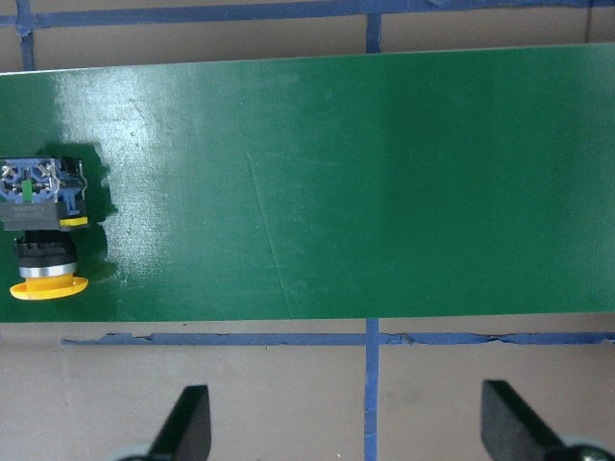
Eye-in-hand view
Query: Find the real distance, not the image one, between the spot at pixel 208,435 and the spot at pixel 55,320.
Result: Approximately 18.3 centimetres.
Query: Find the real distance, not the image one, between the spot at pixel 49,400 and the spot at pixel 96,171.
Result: Approximately 23.1 centimetres.
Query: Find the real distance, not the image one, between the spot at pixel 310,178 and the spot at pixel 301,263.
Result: Approximately 5.0 centimetres.
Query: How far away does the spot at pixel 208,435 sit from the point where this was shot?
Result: Approximately 14.3 centimetres.
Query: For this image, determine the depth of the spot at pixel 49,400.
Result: Approximately 37.2 centimetres.
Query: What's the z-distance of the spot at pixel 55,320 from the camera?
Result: Approximately 27.6 centimetres.
